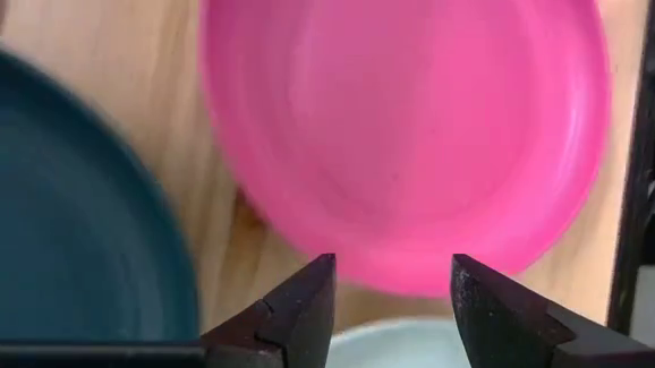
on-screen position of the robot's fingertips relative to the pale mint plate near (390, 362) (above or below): above
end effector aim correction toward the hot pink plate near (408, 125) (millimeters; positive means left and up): [-11, 31]
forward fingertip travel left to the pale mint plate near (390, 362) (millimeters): 45
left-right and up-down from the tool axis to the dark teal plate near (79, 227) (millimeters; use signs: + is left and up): [116, 2]
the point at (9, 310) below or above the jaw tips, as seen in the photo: below
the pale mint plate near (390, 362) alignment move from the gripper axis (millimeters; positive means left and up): [-2, -77]
